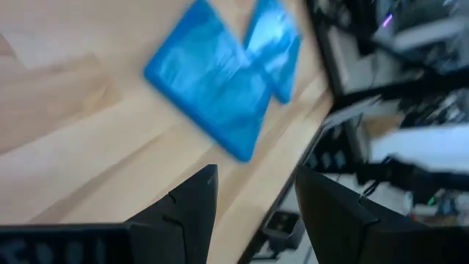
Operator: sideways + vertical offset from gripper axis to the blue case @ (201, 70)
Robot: Left: 5.2 cm, up: 3.0 cm.
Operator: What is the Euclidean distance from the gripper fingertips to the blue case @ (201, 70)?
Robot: About 20.0 cm.
